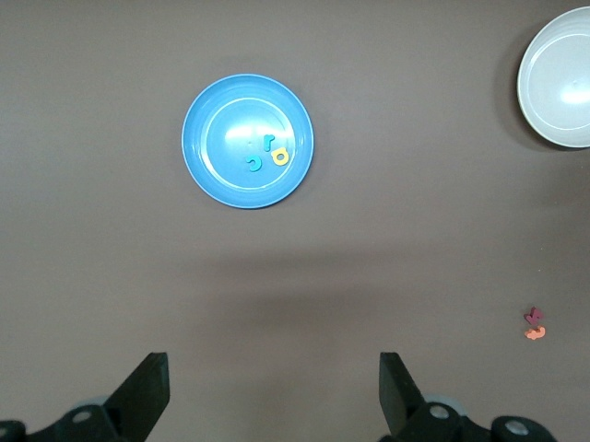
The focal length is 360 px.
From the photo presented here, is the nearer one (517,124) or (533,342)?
(517,124)

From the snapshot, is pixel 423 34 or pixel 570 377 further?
pixel 570 377

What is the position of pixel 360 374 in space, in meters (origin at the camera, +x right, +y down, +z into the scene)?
(0.108, 0.257, 0.611)

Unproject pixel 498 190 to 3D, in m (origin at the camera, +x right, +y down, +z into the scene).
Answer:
(0.320, -0.056, 0.566)

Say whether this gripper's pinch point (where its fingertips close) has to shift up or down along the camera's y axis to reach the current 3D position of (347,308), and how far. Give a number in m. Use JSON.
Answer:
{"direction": "down", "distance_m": 0.077}

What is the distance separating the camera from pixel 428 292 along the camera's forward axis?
0.590 m

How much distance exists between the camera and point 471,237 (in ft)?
1.893

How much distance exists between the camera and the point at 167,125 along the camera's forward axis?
1.801 ft

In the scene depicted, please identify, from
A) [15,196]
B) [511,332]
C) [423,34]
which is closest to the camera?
[423,34]

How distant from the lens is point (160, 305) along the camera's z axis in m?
0.592

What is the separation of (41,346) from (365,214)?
0.589 meters

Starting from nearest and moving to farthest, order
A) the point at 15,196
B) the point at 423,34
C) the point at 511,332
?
the point at 423,34, the point at 15,196, the point at 511,332

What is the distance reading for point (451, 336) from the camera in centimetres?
60.1

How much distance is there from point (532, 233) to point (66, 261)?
761 millimetres

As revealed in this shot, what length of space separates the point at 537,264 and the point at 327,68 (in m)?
0.465

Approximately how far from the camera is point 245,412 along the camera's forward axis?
24.46 inches

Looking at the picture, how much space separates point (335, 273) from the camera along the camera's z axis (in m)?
0.585

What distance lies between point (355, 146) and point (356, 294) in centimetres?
23.9

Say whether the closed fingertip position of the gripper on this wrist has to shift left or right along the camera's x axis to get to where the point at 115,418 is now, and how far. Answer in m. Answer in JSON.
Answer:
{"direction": "left", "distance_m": 0.047}

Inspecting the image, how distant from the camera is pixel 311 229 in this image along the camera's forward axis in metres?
0.574

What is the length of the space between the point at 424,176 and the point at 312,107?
20.7 centimetres

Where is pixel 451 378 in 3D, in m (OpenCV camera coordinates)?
(0.265, 0.266, 0.613)

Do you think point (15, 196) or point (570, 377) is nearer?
point (15, 196)

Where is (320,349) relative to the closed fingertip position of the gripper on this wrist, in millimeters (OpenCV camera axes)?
(48, 149, 440)

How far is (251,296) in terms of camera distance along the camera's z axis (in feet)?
1.935

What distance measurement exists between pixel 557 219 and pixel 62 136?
797 mm

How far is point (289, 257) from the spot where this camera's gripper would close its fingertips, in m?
0.416
